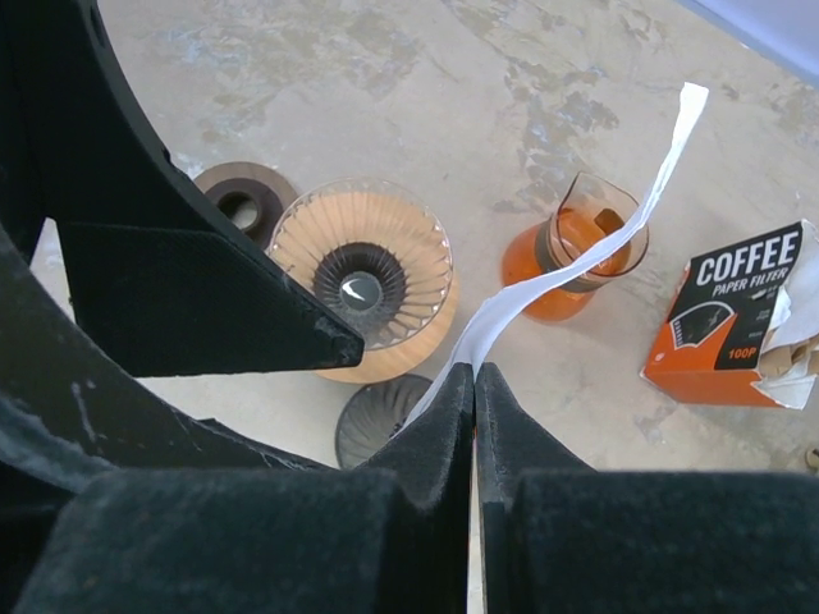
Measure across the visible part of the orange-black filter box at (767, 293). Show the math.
Physical size ≈ 15.7 cm
Endpoints: (721, 403), (798, 222)
Size in the image = √((798 − 721)² + (403 − 222)²) = 197 px
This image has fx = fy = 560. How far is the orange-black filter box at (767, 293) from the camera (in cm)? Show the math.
Depth = focal length × physical size ÷ size in the image = 560 × 15.7 ÷ 197 = 44.6 cm
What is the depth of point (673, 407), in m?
0.525
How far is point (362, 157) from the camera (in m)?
0.509
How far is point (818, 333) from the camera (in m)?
0.356
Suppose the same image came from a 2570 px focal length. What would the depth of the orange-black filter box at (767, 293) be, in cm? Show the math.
Depth = focal length × physical size ÷ size in the image = 2570 × 15.7 ÷ 197 = 204.8 cm
